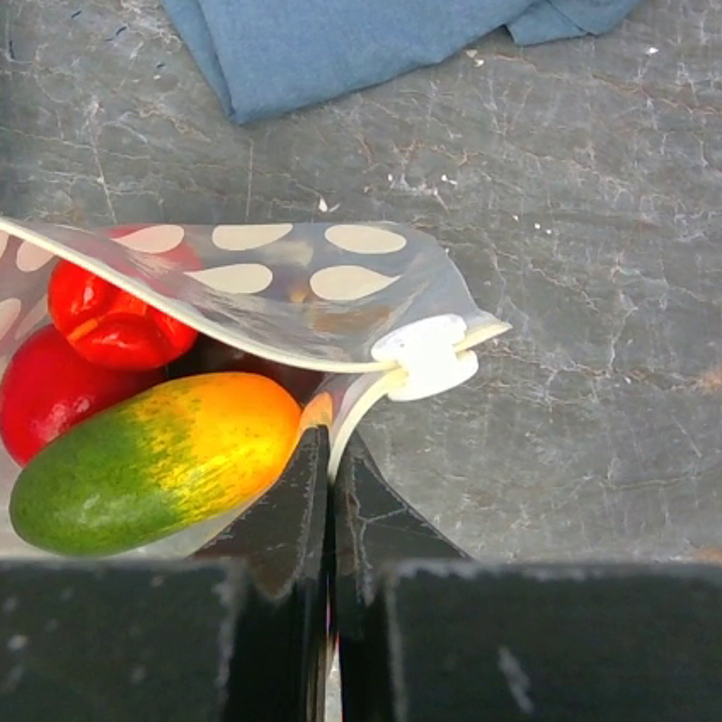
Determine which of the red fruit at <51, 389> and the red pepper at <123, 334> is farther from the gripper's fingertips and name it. the red fruit
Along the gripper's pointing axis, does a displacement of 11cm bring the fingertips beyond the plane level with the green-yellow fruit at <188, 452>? yes
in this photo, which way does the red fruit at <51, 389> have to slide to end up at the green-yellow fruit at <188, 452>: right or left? right
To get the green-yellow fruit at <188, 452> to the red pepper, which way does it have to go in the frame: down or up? up
